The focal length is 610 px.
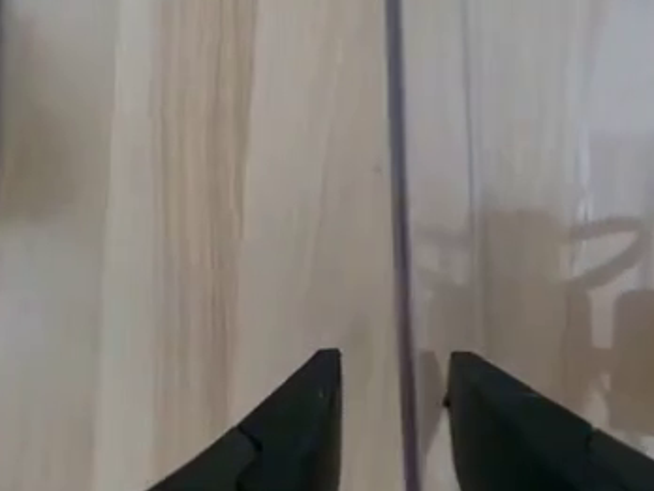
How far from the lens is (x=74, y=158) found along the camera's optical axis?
199mm

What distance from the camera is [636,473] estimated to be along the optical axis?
6.2 centimetres

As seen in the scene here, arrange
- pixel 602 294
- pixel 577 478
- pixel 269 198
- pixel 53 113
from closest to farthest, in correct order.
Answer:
pixel 577 478 < pixel 602 294 < pixel 269 198 < pixel 53 113

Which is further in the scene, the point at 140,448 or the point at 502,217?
the point at 140,448

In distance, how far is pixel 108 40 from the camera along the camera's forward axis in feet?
0.648

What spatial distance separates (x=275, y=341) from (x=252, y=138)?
61 mm

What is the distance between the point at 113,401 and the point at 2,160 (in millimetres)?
89

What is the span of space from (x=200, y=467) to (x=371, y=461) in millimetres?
118

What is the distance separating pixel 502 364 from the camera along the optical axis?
0.163 metres

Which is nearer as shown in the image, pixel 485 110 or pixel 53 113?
pixel 485 110

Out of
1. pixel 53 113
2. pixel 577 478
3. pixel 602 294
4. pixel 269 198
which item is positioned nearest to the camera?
pixel 577 478

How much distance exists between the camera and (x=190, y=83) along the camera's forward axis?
189mm

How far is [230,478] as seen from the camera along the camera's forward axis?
0.199ft

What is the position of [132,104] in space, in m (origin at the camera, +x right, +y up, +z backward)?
(-0.061, 0.044, -0.194)

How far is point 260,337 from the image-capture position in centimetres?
18.1

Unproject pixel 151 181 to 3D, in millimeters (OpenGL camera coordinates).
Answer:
(-54, 20, -192)

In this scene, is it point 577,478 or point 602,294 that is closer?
point 577,478

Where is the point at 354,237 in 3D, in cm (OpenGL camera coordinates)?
(0.8, 0.2, -17.5)

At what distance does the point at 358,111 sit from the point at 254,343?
7.4 centimetres

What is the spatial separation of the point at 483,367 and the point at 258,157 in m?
0.109

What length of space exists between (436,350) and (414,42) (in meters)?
0.086

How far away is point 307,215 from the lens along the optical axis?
17.9 centimetres

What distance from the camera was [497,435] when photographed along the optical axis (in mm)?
79
